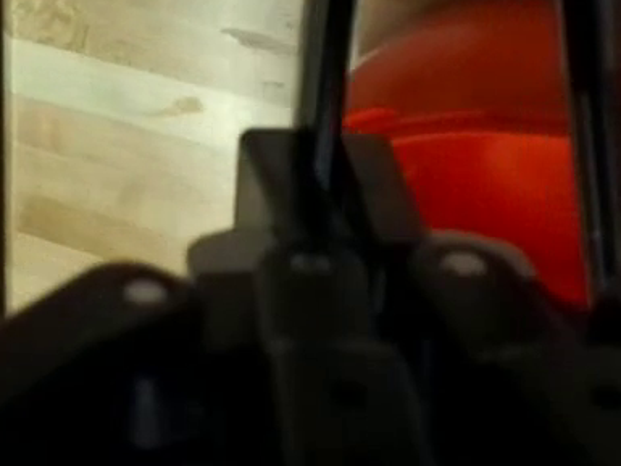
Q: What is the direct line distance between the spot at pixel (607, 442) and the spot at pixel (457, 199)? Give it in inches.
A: 10.4
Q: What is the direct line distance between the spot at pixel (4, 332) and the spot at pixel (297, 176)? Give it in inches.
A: 2.2
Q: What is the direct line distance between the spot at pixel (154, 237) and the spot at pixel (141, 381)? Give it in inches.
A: 13.5
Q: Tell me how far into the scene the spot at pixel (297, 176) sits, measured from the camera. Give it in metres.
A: 0.156
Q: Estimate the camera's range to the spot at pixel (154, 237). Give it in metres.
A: 0.455
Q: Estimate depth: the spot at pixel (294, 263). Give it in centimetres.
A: 13.0
